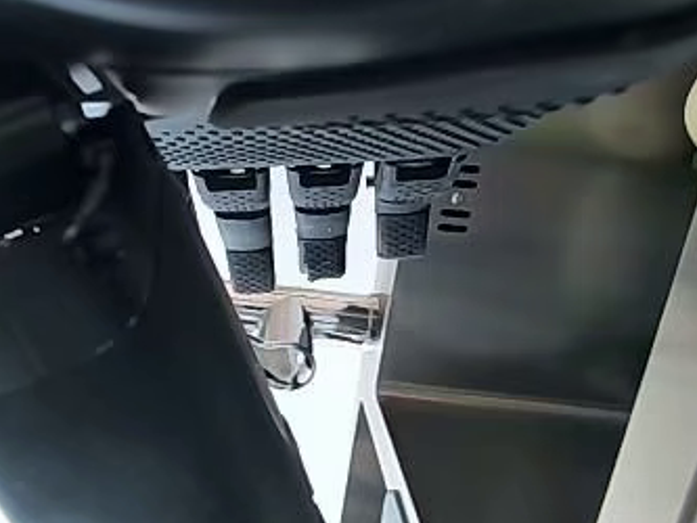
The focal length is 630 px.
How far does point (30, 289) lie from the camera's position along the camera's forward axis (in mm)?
58

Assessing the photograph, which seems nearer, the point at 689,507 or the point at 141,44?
the point at 141,44

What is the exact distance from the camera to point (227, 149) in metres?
0.09

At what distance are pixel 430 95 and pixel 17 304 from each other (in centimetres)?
4.6

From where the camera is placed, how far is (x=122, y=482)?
65 mm

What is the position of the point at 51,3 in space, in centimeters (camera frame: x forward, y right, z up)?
(5.1, -2.4, 2.1)

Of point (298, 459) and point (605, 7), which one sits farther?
point (298, 459)

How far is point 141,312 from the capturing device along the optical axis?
0.208 feet

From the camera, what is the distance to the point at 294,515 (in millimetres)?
77

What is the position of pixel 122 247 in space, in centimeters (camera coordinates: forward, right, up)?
(6.2, -2.3, 0.1)

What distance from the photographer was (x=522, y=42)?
0.06 meters

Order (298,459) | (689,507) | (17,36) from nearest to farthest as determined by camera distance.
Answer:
(17,36), (298,459), (689,507)

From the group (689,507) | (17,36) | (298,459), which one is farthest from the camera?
(689,507)

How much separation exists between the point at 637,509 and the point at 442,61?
98mm

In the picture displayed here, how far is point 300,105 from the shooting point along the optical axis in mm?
65

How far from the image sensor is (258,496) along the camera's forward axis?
0.07 metres

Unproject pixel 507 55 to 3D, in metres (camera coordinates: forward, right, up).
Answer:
(0.064, 0.014, 0.019)

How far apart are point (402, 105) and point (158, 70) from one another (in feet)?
0.08

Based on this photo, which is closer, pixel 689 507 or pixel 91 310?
pixel 91 310

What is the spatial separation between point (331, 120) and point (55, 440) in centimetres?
4.5

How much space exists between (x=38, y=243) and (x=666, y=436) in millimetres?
109

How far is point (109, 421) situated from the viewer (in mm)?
63

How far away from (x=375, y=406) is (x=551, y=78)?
1.339 ft
